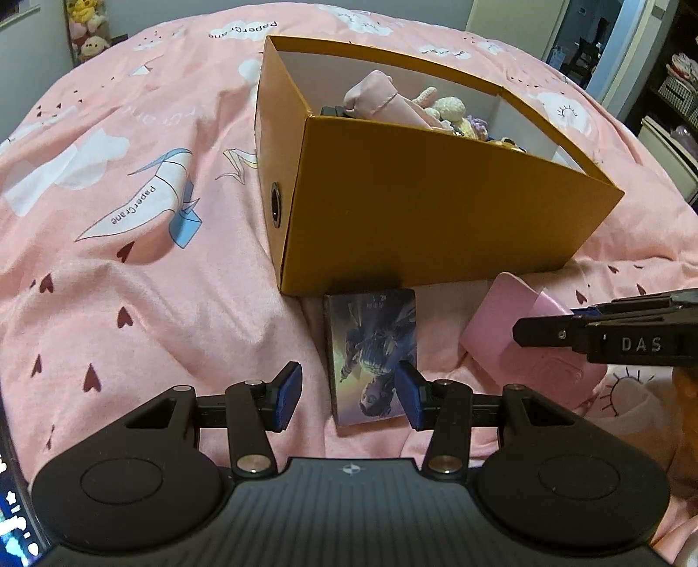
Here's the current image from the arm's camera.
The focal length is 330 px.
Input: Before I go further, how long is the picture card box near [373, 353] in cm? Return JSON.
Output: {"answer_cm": 8}
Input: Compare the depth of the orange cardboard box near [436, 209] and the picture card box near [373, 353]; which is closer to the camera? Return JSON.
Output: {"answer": "orange cardboard box"}
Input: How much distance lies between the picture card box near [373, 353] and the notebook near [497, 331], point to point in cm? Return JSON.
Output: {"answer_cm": 9}
